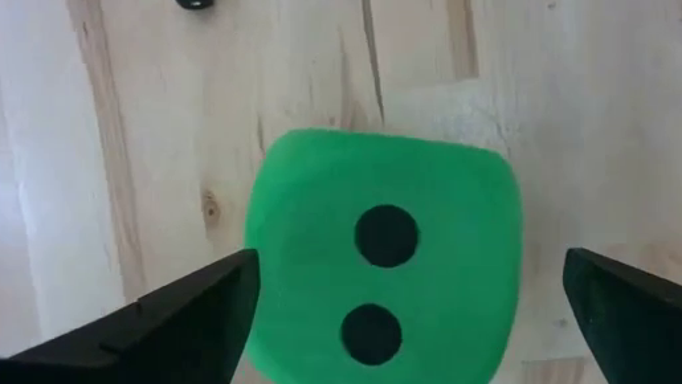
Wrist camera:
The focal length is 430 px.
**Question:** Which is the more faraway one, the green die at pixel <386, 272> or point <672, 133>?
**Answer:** Point <672, 133>

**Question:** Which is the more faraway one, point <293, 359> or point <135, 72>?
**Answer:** Point <135, 72>

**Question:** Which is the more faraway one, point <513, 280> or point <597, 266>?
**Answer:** Point <513, 280>

